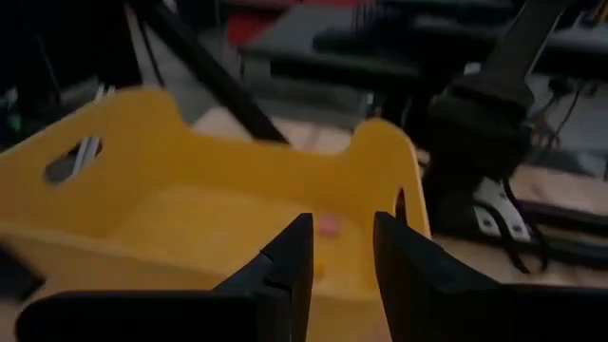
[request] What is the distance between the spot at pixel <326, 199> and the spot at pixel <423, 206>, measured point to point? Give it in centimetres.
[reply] 15.1 centimetres
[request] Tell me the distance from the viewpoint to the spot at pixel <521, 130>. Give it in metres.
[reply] 0.244 metres
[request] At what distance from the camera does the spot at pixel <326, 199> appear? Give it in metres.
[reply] 0.328 metres
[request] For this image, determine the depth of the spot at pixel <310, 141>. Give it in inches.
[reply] 18.3 inches
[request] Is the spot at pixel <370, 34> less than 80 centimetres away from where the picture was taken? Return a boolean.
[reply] true
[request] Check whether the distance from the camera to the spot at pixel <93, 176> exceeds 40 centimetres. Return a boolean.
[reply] false
